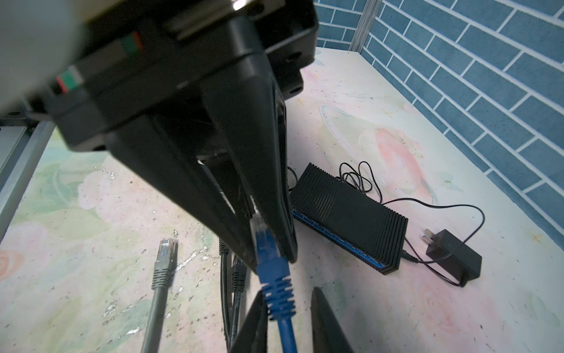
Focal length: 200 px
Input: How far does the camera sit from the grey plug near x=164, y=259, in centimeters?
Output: I'd estimate 18.6 centimeters.
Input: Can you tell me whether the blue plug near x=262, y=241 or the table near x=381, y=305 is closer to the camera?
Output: The closer one is the blue plug.
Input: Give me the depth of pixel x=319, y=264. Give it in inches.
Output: Maybe 8.9 inches.
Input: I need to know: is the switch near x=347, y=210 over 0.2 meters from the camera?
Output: Yes
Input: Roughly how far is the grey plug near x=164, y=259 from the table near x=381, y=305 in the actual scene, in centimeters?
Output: Best guess: 22.6 centimeters.
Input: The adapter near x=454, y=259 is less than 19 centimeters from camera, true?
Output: No
